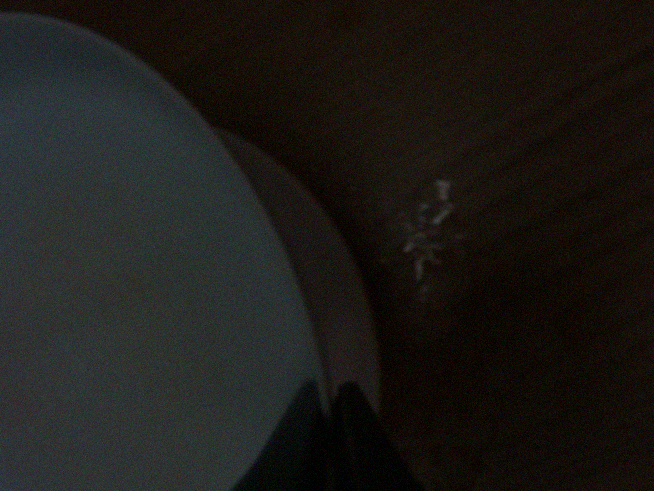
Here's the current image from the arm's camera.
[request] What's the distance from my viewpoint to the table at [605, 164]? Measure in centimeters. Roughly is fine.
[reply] The depth is 14 cm.
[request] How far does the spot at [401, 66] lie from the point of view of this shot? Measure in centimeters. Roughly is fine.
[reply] It's 16 cm away.
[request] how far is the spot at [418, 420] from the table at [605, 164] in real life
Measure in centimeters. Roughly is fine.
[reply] approx 11 cm
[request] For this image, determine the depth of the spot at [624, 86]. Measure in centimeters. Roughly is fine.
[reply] Looks like 14 cm.
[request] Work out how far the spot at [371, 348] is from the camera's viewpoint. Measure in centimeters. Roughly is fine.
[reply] Maybe 16 cm.
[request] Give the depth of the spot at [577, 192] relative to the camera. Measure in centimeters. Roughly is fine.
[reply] About 14 cm from the camera.
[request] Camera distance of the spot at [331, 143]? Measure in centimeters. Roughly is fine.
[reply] That's 17 cm.
